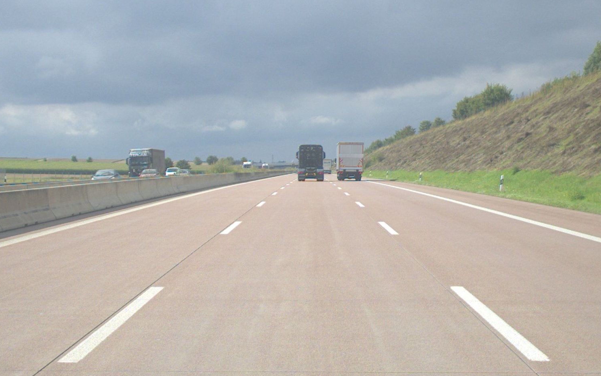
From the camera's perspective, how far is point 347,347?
11.3 metres

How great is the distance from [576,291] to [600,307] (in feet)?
6.54

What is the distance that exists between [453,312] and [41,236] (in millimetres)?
14330

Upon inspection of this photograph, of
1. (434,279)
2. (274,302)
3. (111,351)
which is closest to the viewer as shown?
(111,351)

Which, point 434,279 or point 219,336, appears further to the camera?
point 434,279

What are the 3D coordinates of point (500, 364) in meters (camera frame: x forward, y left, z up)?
(10.37, -1.50, -1.32)

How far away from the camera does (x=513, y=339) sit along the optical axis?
11730mm

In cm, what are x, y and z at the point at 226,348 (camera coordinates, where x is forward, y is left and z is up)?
(1109, 60, -128)

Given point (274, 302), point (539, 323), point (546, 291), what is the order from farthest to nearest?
point (546, 291), point (274, 302), point (539, 323)

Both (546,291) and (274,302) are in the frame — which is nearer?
(274,302)

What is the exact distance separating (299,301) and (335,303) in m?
0.44

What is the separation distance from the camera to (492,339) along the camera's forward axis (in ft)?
38.7

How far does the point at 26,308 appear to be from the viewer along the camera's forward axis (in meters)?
14.1

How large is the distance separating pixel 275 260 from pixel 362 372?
1095cm

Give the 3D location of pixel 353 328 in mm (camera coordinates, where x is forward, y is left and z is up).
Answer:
(12519, -485, -1269)

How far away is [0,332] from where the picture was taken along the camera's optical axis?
12.2m

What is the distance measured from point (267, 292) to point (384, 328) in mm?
3515

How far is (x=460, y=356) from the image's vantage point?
1094 centimetres

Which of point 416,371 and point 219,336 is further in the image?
point 219,336

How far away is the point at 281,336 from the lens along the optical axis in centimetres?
1181

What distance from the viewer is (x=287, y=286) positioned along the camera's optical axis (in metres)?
16.7

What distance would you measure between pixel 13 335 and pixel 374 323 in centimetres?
332

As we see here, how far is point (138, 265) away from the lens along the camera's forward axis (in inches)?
771
